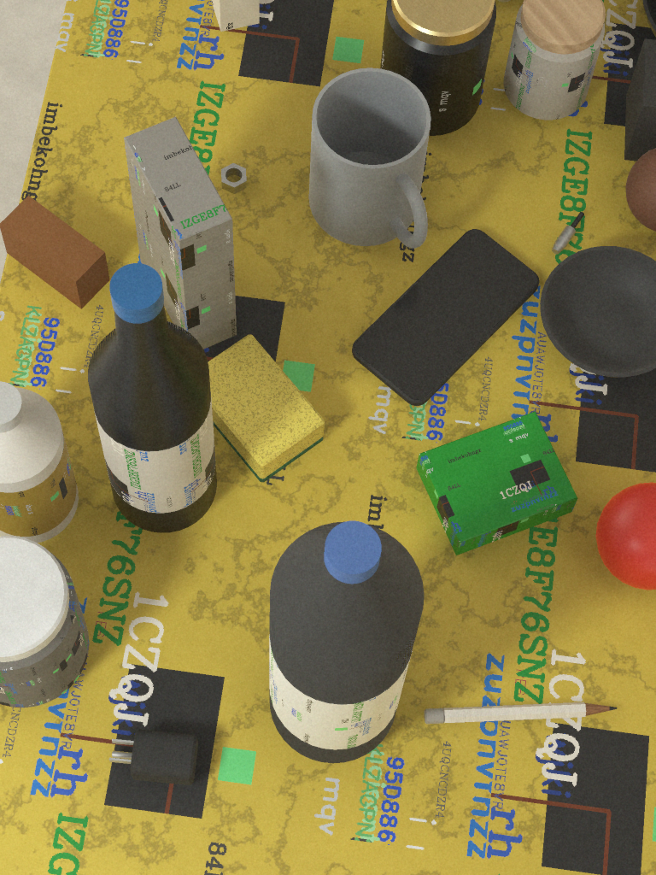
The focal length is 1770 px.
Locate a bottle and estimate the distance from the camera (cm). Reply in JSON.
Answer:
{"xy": [341, 638], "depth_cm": 97.5}

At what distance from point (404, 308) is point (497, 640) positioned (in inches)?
10.40

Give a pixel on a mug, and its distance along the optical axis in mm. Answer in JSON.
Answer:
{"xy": [369, 135], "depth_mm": 1371}

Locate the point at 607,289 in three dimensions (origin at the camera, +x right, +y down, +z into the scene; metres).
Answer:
(0.213, -0.113, 1.349)

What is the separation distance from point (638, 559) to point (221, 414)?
1.019 ft

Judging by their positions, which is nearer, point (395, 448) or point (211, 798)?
point (211, 798)

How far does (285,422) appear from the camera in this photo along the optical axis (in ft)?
4.151

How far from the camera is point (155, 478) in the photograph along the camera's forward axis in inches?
46.08

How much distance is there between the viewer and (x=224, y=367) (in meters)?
1.281

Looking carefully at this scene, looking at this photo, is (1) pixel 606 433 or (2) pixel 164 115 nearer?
(1) pixel 606 433

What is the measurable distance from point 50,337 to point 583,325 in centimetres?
40.1

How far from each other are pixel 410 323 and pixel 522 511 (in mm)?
176

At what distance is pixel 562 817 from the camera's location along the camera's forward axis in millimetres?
1194

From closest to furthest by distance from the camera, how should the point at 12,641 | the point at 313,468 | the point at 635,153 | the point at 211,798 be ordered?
the point at 12,641, the point at 211,798, the point at 313,468, the point at 635,153

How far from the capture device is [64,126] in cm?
139.8

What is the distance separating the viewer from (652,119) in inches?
52.99

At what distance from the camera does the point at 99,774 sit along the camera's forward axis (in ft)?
3.922

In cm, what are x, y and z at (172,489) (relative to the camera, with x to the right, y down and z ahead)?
(-10.4, 3.5, 119.2)

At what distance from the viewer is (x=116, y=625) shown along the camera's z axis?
1237mm
